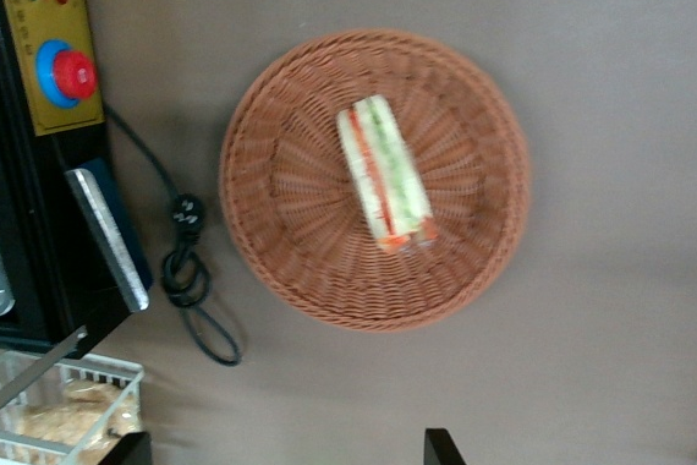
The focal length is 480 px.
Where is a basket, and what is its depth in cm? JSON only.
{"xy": [292, 260], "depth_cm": 51.9}
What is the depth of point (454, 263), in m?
0.497
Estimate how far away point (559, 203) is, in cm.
48.1
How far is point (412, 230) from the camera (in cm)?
38.0
